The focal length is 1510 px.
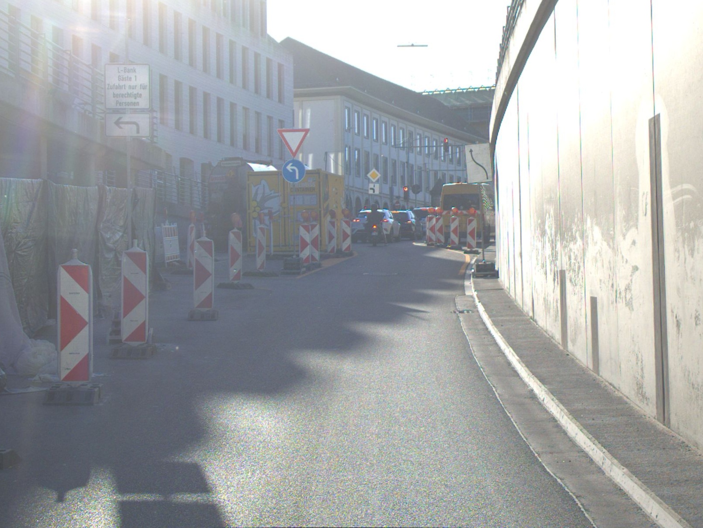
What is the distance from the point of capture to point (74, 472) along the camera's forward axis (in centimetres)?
944

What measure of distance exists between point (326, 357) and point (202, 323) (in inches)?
189

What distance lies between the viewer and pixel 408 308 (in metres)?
24.9

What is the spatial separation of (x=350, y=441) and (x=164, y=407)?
2.39 m

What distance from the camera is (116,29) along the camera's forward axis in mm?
69245

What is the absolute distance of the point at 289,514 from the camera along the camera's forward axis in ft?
26.9

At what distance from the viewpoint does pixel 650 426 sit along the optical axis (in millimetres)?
10950

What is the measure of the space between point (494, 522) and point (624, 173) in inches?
208

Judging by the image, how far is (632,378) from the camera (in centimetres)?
1245

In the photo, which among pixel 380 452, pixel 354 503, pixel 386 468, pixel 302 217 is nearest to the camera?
pixel 354 503

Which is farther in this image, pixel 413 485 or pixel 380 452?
pixel 380 452

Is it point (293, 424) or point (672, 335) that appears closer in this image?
point (672, 335)

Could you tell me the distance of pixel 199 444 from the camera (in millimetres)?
10595

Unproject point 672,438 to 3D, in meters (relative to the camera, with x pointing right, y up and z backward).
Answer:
(2.18, -1.18, -10.26)

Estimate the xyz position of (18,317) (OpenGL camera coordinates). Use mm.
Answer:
(-3484, -559, -15704)

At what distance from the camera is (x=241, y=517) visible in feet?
26.5

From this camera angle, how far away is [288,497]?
28.6 ft

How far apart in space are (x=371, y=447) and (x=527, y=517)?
2745 millimetres

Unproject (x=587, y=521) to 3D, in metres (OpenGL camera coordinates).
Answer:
(1.25, -1.36, -8.02)

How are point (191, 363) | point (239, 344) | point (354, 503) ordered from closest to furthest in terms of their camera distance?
point (354, 503) → point (191, 363) → point (239, 344)

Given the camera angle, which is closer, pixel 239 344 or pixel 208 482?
pixel 208 482

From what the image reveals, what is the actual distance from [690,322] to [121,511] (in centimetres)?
403

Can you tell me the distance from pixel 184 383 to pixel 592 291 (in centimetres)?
414
